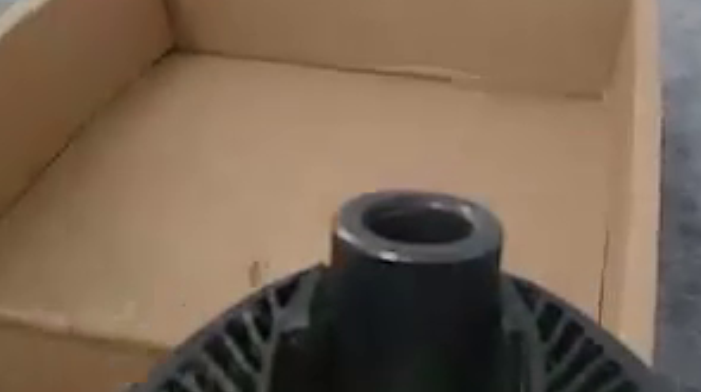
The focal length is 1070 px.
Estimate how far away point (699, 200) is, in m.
0.28
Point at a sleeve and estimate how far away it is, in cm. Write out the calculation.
Pixel: (412, 376)
Edge pixels: (324, 369), (497, 369)
Span in the image = 497 - 324 = 173 px
Real span ≈ 1.9 cm
Depth = focal length × real span / span in the image = 1070 × 1.9 / 173 = 11.8 cm
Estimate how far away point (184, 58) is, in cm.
32.5
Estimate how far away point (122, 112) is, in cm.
29.9
